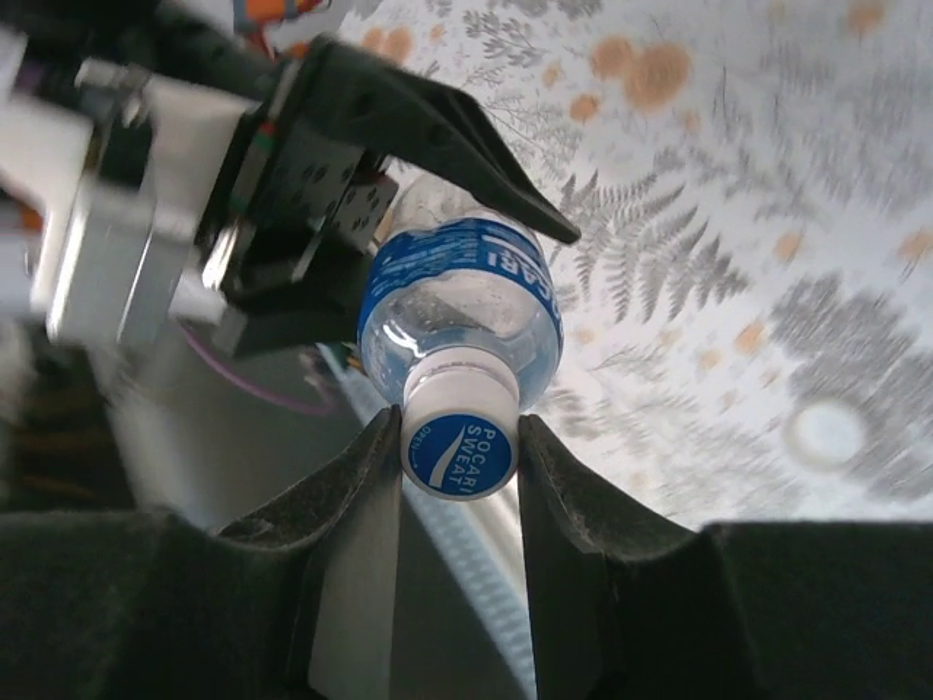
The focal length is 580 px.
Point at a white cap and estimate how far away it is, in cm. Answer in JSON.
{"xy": [461, 390], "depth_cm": 13.3}
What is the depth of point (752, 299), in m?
0.353
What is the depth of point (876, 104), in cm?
31.8
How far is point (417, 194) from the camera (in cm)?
23.2
